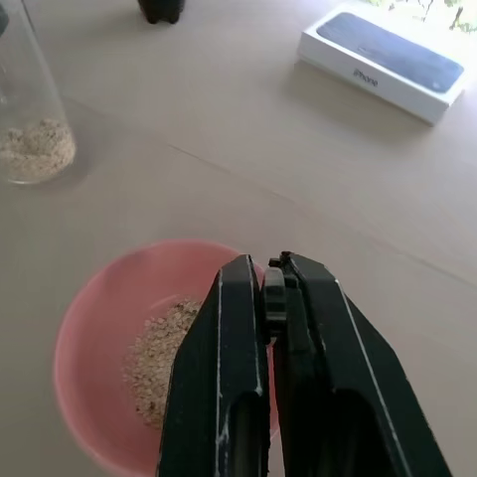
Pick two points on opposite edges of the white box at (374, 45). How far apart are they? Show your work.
Actual size ≈ 17.7 cm
Edges: (322, 19), (462, 89)
Apparent size = √((462 − 322)² + (89 − 19)²) = 157 px
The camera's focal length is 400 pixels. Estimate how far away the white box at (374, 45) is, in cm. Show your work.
Distance = focal length × actual size ÷ apparent size = 400 × 17.7 ÷ 157 = 45.1 cm
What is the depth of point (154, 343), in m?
0.26
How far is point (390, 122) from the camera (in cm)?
40.8
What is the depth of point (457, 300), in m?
0.29
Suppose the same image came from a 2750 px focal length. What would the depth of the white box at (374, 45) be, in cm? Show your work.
Distance = focal length × actual size ÷ apparent size = 2750 × 17.7 ÷ 157 = 310.0 cm
